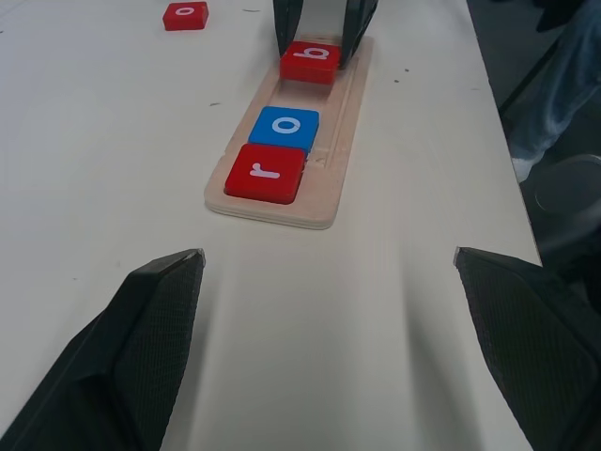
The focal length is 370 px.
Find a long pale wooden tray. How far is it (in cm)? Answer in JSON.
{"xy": [314, 209], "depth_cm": 16.1}
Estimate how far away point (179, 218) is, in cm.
16.6
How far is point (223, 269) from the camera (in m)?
0.149
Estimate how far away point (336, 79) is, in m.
0.227
